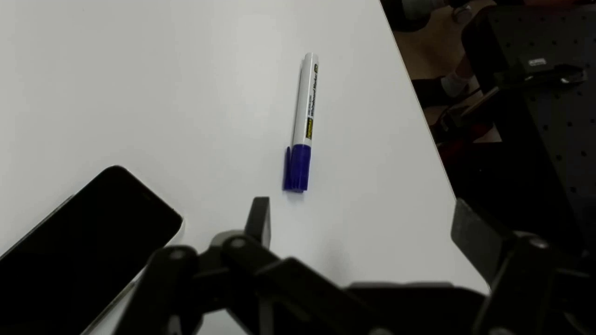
Q: In this photo, which way should my eyes move to go from the purple cap located at (296, 159) to the phone, right or left? Format: JSON
A: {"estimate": "left"}
Q: With image rows numbered from the top starting at zero, is the row number of the purple cap located at (296, 159) larger than that of the phone? Format: JSON
A: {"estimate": "no"}
Q: After rotating the image 360 degrees, is the phone on the right or left of the purple cap located at (296, 159)? Format: JSON
A: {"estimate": "left"}
